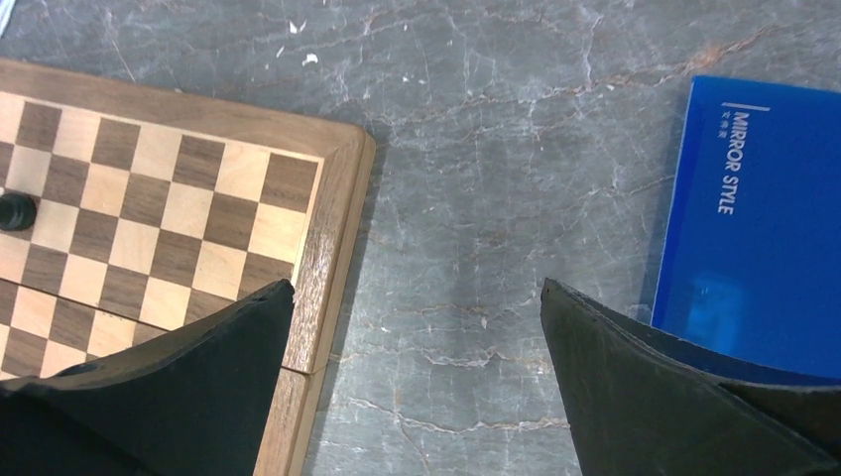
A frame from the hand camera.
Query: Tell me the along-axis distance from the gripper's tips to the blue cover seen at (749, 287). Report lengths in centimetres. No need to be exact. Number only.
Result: 4
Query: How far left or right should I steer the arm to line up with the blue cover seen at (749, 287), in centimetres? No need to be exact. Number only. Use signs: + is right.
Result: 17
